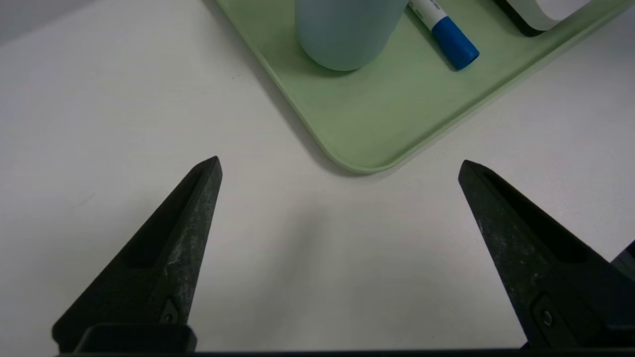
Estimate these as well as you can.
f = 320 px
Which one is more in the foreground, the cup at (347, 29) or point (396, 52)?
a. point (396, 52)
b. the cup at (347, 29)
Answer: b
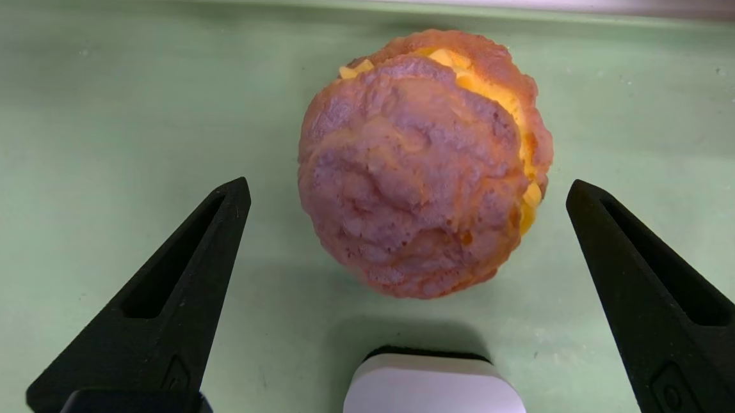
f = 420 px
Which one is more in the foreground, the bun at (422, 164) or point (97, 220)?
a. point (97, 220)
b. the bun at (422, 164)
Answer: b
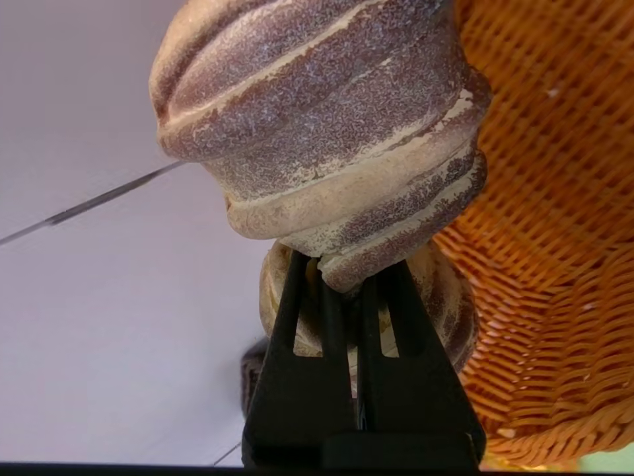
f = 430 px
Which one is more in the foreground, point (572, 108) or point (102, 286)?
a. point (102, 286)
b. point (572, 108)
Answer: b
